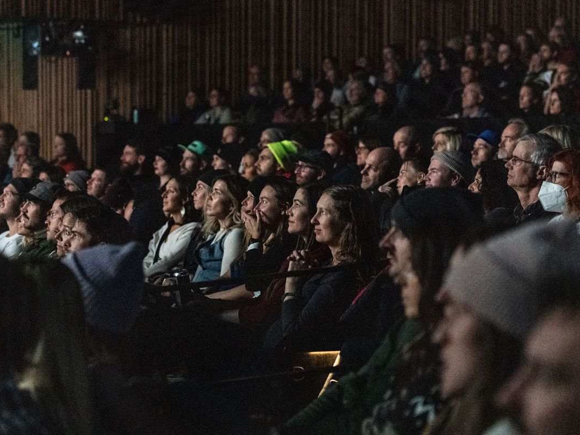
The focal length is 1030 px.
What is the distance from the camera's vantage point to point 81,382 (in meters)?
2.00

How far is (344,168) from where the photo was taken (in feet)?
21.7

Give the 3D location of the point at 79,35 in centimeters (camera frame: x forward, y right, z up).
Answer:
(1078, -219, 190)

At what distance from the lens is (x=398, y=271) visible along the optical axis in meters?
2.19

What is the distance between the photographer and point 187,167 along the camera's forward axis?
7.79 m

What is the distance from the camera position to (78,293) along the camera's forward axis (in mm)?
2081

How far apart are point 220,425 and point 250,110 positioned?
7.47 metres

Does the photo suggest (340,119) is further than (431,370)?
Yes

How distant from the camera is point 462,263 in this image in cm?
173

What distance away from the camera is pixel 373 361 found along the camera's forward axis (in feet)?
7.85

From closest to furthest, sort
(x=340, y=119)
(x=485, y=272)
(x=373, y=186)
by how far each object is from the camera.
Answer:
(x=485, y=272), (x=373, y=186), (x=340, y=119)

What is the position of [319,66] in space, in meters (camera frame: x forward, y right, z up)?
(12.01, 0.35, 1.76)

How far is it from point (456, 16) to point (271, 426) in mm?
10270

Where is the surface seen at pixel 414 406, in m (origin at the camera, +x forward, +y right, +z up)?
(2.05, 0.25, -0.38)

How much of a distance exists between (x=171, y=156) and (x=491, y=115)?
2484mm

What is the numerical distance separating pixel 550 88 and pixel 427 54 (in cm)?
254

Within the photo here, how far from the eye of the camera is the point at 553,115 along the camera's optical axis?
287 inches

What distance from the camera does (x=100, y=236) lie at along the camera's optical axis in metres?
3.89

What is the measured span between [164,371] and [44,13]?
7.99 m

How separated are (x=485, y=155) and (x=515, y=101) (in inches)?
107

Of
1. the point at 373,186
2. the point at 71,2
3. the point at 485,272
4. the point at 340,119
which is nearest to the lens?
the point at 485,272

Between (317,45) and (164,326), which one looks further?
(317,45)
